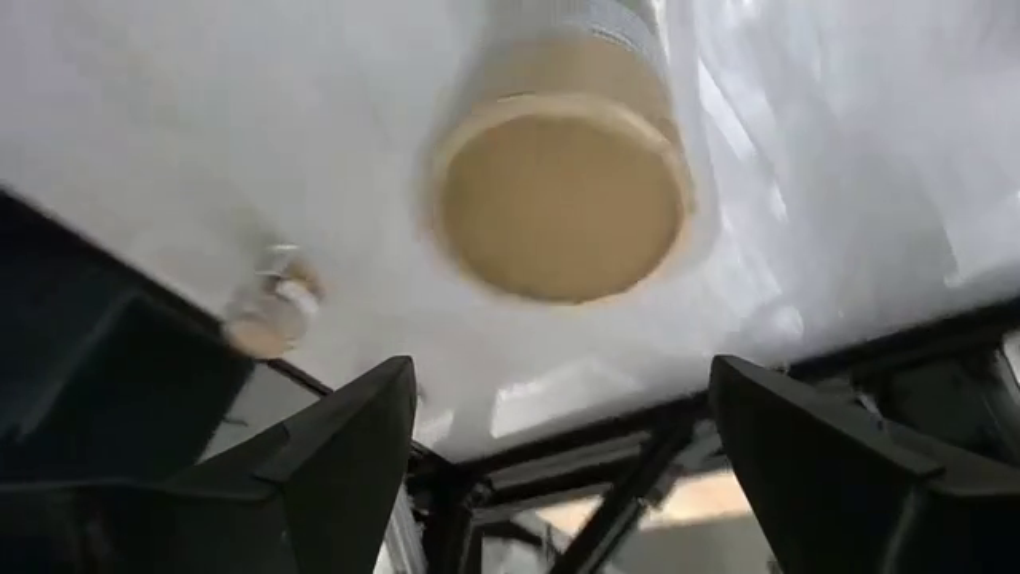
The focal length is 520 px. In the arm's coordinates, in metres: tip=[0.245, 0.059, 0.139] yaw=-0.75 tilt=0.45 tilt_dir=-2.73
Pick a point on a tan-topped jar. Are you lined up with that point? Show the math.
Tan-topped jar: at (558, 192)
Spot straight below the gripper: (584, 286)
Offset right in the image ≈ -0.008 m
Offset up in the image ≈ 0.027 m
Image right, in the arm's axes = (cos(yaw), sin(yaw)) = (cos(-0.75), sin(-0.75)) = (0.732, -0.682)
Image up, in the arm's axes = (-sin(yaw), cos(yaw)) = (0.682, 0.732)
Move = offset right × image right + offset up × image up = -0.008 × (0.732, -0.682) + 0.027 × (0.682, 0.732) = (0.013, 0.025) m
Goal = tip + move = (0.245, 0.059) + (0.013, 0.025) = (0.258, 0.084) m
Length of the move = √(0.013² + 0.025²) = 0.028 m
Lined up (within 0.02 m)? 0.028 ≥ 0.02, so no
